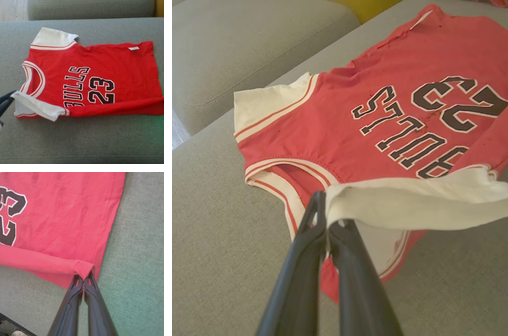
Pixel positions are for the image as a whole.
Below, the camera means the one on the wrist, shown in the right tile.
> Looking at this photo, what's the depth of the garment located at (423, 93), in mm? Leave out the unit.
298
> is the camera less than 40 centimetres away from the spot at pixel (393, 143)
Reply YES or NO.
YES.
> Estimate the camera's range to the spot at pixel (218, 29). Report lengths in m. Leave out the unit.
0.695
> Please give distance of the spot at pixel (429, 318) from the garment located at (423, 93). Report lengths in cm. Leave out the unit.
24.8
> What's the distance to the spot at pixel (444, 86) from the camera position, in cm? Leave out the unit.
29.8
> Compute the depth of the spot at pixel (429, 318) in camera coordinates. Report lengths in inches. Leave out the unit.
7.0
